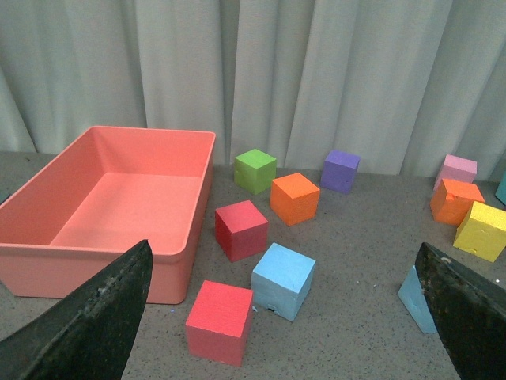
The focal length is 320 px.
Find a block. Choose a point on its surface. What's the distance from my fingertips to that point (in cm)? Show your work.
Where the fingertips would meet: at (284, 252), depth ≈ 10.2 cm
Block: at (218, 322), depth ≈ 32.2 cm
Forward = object depth − fingertip depth = 32.2 − 10.2 = 22.0 cm
Right of the fingertips ≈ -4.5 cm
Down from the fingertips ≈ 11.2 cm
Total distance = √(forward² + right² + down²) = √(22.0² + (-4.5)² + 11.2²) = 25.1 cm
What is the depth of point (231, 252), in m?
0.465
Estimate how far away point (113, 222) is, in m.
0.536
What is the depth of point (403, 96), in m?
0.621
